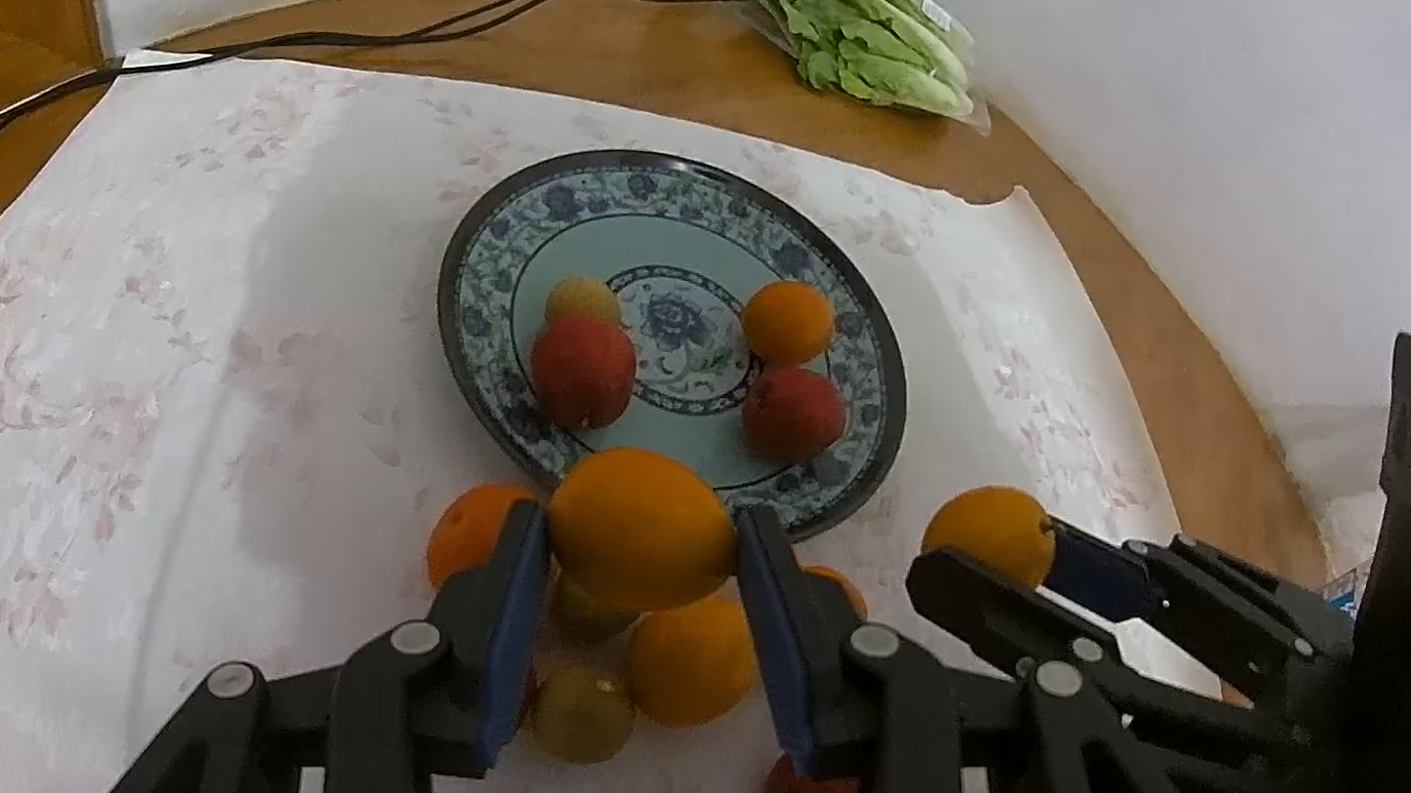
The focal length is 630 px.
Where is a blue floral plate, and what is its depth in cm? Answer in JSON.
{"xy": [683, 238], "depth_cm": 26.1}
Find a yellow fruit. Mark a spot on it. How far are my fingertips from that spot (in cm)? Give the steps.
Where the fingertips would meet: pixel (636, 522), depth ~ 13.1 cm
Yellow fruit: pixel (638, 529), depth ~ 10.7 cm
Forward = object depth - fingertip depth = 10.7 - 13.1 = -2.4 cm
Right of the fingertips ~ 0.0 cm
Down from the fingertips ~ -0.5 cm
Distance = sqrt(forward**2 + right**2 + down**2) = sqrt((-2.4)**2 + 0.0**2 + (-0.5)**2) = 2.5 cm
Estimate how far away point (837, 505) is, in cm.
19.0
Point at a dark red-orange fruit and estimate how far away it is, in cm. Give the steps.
Location: (581, 354)
Edges: (570, 429), (592, 316)
Span in the image = sqrt((592 - 570)**2 + (429 - 316)**2) = 115 px
Actual span ~ 3.4 cm
Distance = focal length * actual span / span in the image = 630 * 3.4 / 115 = 18.6 cm
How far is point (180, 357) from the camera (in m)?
0.169
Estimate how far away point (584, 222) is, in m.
0.248
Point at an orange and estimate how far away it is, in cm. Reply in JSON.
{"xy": [997, 525], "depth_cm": 12.5}
